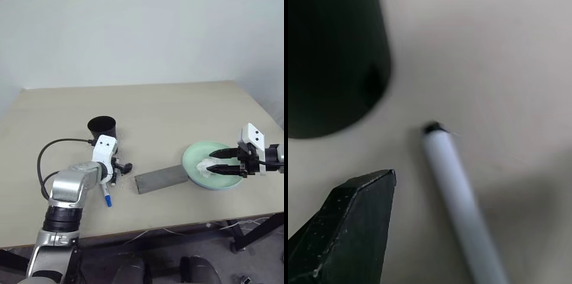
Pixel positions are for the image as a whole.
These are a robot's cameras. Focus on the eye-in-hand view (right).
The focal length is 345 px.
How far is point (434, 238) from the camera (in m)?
0.118
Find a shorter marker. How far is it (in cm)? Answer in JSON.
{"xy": [468, 230], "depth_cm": 11.6}
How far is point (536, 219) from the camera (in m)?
0.119
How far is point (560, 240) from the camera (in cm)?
11.6
